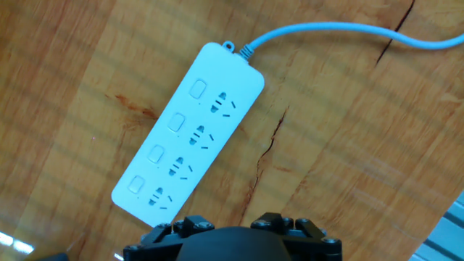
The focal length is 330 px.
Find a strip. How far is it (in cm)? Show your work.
Position in the image: (189, 134)
Edges: (138, 218), (240, 56)
Size in the image = √((240 − 138)² + (218 − 56)²) = 191 px
Physical size ≈ 21.1 cm
Depth = focal length × physical size ÷ size in the image = 330 × 21.1 ÷ 191 = 36.5 cm
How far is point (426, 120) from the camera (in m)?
0.372
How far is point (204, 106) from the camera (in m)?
0.347
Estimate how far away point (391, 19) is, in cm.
35.1
